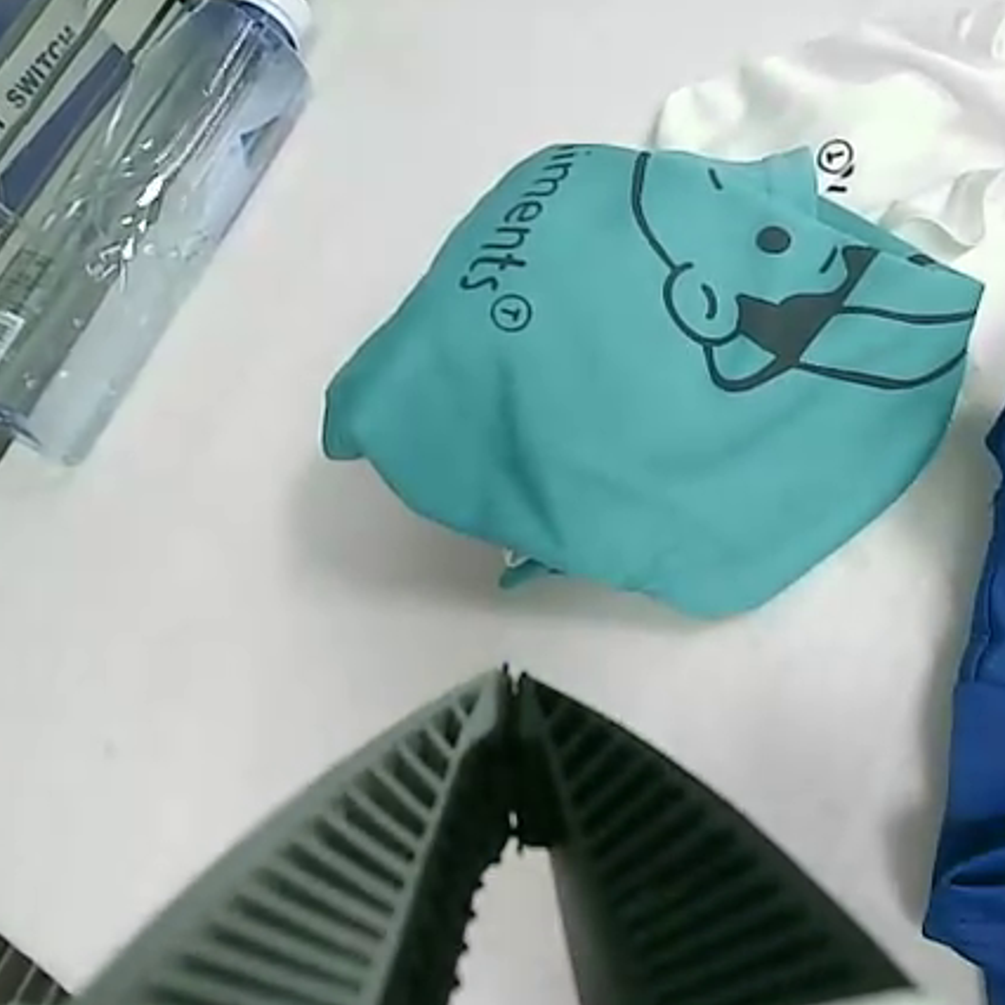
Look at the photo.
In terms of distance to the camera, between the teal cloth at (x=664, y=371) and the bottle the larger belongs to the bottle.
The true width of the teal cloth at (x=664, y=371) is 161 millimetres.
Between the teal cloth at (x=664, y=371) and the bottle at (x=166, y=166), the distance is 282 millimetres.
